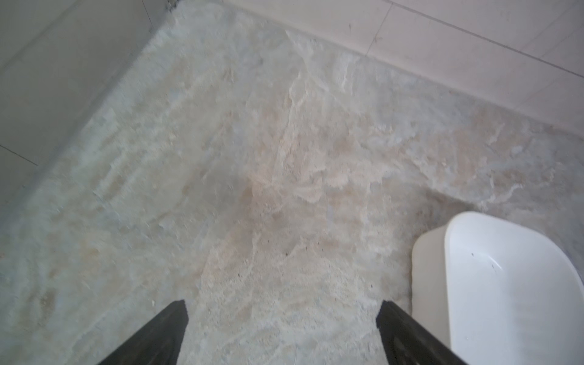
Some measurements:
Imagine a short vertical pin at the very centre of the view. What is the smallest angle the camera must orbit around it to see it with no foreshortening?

65 deg

